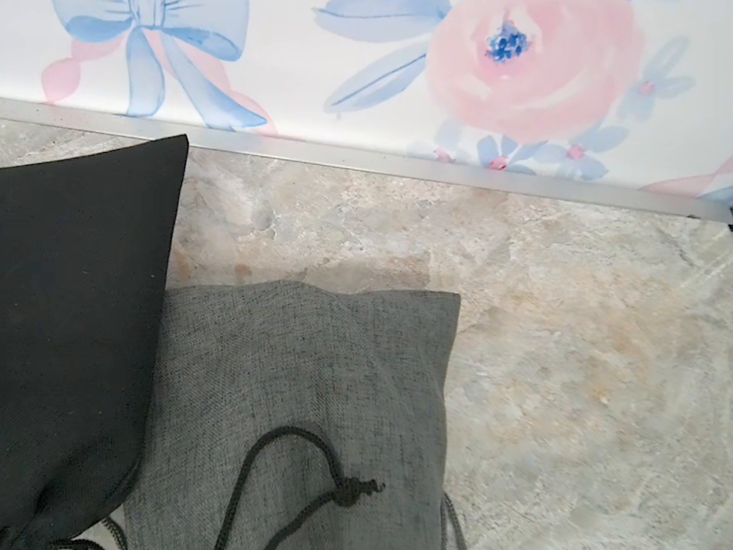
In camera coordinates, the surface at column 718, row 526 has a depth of 327 mm.
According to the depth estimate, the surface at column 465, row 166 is 409 mm from the camera.
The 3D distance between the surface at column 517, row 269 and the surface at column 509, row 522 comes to 174 mm.
